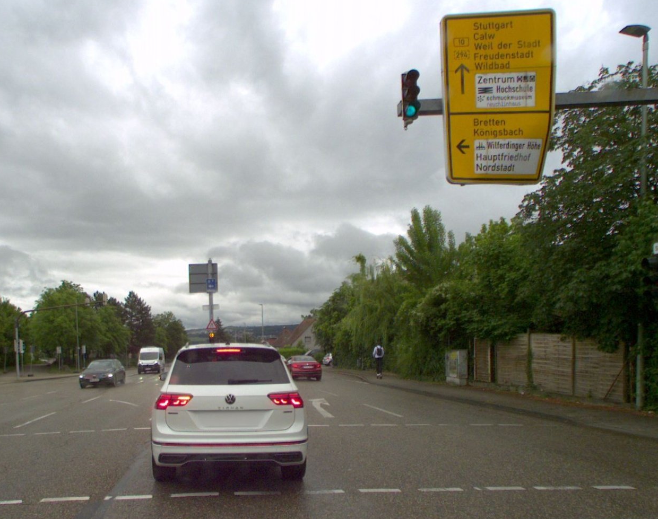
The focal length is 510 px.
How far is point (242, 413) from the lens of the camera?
5261 mm

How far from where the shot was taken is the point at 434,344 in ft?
78.5

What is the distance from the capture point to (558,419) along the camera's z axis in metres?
12.7

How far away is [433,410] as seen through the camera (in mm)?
13821

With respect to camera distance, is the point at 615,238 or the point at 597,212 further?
the point at 597,212

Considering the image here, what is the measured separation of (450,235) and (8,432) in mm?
20664

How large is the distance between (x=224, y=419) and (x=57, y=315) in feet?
187

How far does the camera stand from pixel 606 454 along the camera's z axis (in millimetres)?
8339

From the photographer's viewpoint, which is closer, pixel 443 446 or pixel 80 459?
pixel 80 459

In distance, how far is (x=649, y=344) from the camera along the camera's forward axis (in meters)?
13.7

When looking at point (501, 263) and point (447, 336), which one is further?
point (447, 336)

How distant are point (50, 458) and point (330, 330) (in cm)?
4123

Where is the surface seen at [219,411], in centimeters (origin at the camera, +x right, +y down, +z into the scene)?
(-115, 156, 514)

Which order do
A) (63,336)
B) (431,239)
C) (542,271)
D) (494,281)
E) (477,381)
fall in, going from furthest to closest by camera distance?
(63,336)
(431,239)
(477,381)
(494,281)
(542,271)

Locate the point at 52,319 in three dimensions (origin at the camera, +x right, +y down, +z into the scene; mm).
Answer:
(-32136, 6500, 54601)

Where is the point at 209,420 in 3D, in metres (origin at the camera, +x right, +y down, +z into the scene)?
(-1.26, 1.66, 5.14)

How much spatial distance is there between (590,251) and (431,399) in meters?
6.06

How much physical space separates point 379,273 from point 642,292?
2278cm

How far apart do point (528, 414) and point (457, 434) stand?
4.62m

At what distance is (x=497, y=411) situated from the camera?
14147 mm

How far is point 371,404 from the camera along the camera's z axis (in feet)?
49.2

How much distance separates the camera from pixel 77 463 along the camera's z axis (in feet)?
20.8

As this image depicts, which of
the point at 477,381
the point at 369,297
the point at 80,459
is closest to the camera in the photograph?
the point at 80,459
